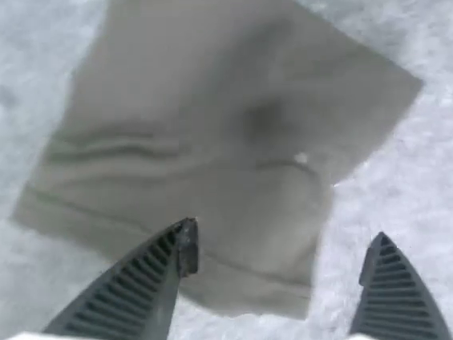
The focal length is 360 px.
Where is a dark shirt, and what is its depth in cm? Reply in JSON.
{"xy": [218, 139], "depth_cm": 21.4}
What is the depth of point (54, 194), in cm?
21.6
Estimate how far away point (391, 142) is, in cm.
23.5
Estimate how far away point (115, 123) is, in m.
0.21
